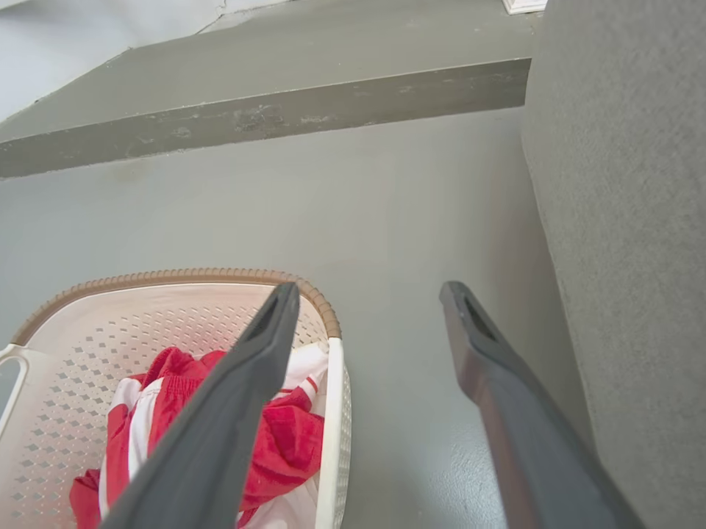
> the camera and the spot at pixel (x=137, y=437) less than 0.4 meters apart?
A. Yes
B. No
A. Yes
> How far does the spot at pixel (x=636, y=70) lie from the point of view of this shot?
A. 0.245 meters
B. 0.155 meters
B. 0.155 meters
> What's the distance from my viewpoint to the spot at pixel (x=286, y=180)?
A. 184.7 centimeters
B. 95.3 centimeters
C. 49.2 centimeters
C. 49.2 centimeters
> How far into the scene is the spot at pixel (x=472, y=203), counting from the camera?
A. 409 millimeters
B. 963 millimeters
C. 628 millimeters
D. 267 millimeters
A. 409 millimeters
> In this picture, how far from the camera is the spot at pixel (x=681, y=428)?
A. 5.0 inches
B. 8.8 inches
A. 5.0 inches
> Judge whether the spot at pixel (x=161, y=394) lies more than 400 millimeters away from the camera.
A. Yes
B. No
B. No
